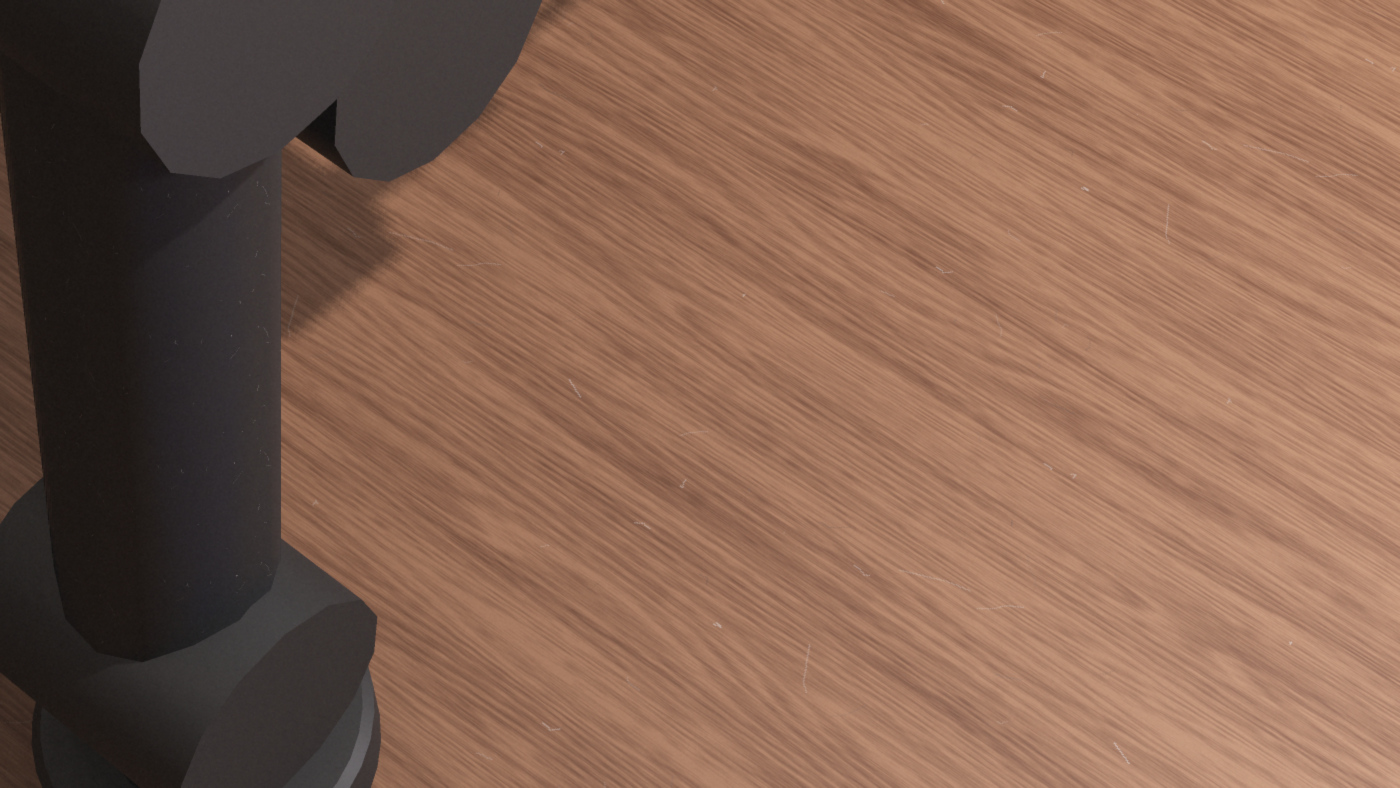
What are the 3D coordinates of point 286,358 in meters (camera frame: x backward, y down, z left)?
(-1.057, -0.015, 0.175)

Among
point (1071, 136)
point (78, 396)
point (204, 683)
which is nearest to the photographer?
point (78, 396)

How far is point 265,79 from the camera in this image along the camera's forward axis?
624 mm

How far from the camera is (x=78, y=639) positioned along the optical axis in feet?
2.730

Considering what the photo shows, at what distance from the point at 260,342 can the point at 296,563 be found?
144 mm

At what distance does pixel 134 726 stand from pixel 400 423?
0.797ft

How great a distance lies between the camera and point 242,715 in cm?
83.2

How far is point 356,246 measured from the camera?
108.8 cm

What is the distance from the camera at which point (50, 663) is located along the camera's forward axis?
2.759 ft

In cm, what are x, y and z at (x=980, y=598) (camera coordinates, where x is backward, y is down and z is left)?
(-100.3, 8.2, -11.3)

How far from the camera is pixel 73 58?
1.944 ft

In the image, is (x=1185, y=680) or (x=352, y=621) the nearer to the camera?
(x=352, y=621)

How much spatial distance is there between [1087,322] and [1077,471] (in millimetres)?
74

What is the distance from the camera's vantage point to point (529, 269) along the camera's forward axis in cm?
108.3

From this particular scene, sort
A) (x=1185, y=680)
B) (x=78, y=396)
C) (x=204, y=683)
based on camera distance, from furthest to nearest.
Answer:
(x=1185, y=680)
(x=204, y=683)
(x=78, y=396)

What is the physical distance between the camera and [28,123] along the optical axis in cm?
64.9

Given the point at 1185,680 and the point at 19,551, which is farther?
the point at 1185,680

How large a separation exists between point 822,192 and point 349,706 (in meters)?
0.326

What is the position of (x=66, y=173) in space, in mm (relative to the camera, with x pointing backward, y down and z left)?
(-654, -58, 166)

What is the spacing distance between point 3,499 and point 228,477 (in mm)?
292

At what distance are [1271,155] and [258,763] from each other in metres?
0.537

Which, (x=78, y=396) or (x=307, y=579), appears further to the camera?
(x=307, y=579)

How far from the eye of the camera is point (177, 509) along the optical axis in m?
0.763
